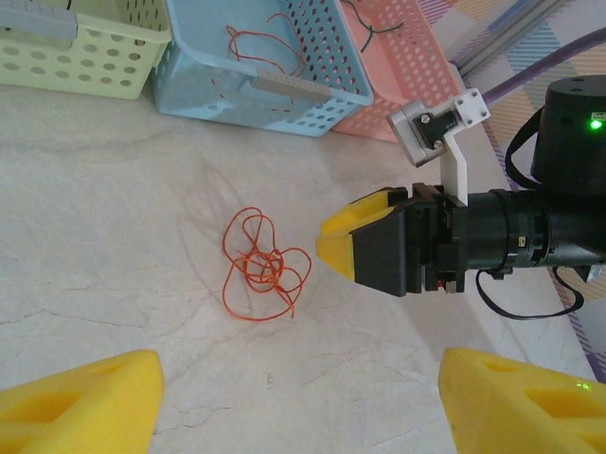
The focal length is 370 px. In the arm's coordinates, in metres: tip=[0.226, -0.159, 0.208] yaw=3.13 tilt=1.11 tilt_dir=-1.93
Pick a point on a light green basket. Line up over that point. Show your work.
Light green basket: pixel (99, 47)
Where the gripper would land: (125, 417)
Error right in the image ≈ -0.081 m
Error up in the image ≈ 0.219 m
Image right, in the arm's axes = (cos(yaw), sin(yaw)) = (cos(3.13), sin(3.13)) = (-1.000, 0.012)
Image up, in the arm's axes = (-sin(yaw), cos(yaw)) = (-0.012, -1.000)
Move = error right × image right + error up × image up = -0.081 × (-1.000, 0.012) + 0.219 × (-0.012, -1.000) = (0.078, -0.220) m
Target = tip + move = (0.226, -0.159) + (0.078, -0.220) = (0.304, -0.379) m
Distance to move = √(0.078² + (-0.220)²) = 0.233 m
Already lined up (within 0.02 m)? 0.233 ≥ 0.02, so no
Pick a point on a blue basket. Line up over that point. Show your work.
Blue basket: pixel (201, 82)
Where the gripper would land: (125, 417)
Error right in the image ≈ -0.009 m, after correcting for the viewing angle (in raw pixels, the point is right of the landing spot)
Error up in the image ≈ 0.238 m
Image right, in the arm's axes = (cos(yaw), sin(yaw)) = (cos(3.13), sin(3.13)) = (-1.000, 0.012)
Image up, in the arm's axes = (-sin(yaw), cos(yaw)) = (-0.012, -1.000)
Move = error right × image right + error up × image up = -0.009 × (-1.000, 0.012) + 0.238 × (-0.012, -1.000) = (0.006, -0.238) m
Target = tip + move = (0.226, -0.159) + (0.006, -0.238) = (0.232, -0.397) m
Distance to move = √(0.006² + (-0.238)²) = 0.238 m
Already lined up (within 0.02 m)? 0.238 ≥ 0.02, so no
